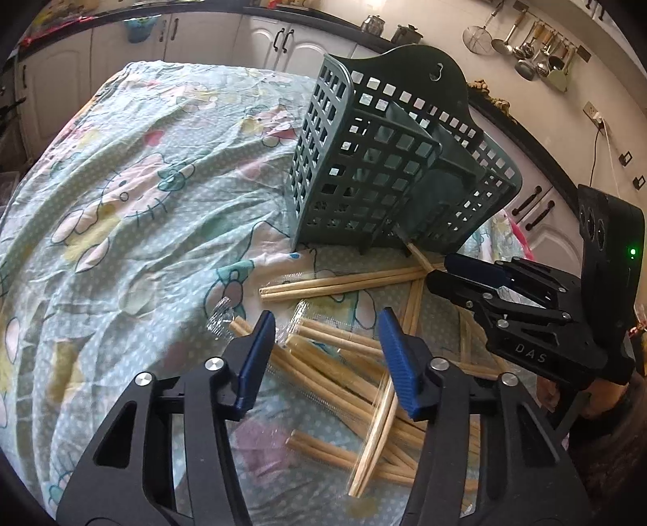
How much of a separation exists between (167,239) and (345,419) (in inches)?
6.16

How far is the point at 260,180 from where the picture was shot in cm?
20.3

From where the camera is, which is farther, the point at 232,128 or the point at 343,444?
the point at 232,128

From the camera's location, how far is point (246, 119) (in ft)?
0.852

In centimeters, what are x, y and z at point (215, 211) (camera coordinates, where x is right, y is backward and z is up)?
(-7.8, -16.8, 3.4)

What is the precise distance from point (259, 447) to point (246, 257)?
0.114m

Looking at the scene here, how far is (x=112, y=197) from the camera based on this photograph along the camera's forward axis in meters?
0.138

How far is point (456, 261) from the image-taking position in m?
0.183

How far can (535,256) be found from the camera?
56.3 cm

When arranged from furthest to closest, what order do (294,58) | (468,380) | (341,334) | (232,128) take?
1. (294,58)
2. (232,128)
3. (341,334)
4. (468,380)

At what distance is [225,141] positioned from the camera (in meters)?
0.219

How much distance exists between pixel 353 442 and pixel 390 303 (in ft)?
0.333

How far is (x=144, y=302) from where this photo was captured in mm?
115

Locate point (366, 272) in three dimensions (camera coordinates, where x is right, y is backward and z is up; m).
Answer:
(0.032, -0.186, -0.011)

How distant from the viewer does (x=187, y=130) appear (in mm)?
214

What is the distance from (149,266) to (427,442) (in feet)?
0.535

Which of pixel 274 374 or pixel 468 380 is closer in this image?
pixel 468 380
